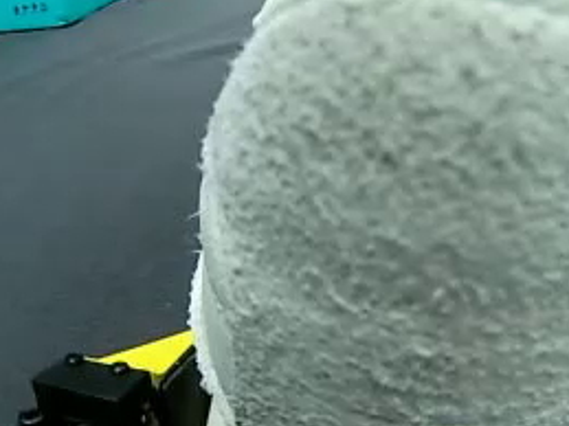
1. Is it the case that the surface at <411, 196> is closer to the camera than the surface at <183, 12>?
yes
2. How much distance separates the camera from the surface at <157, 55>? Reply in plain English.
Along the camera's viewing axis, the surface at <157, 55> is 0.332 meters out.
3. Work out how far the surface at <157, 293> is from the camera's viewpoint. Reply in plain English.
The camera sees the surface at <157, 293> at a depth of 0.156 meters.
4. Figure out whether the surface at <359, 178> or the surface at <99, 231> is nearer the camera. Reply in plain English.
The surface at <99, 231> and the surface at <359, 178> differ in depth, and the closer of them is the surface at <359, 178>.
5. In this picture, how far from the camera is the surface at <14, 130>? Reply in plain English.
From the viewpoint of this photo, the surface at <14, 130> is 0.249 meters away.
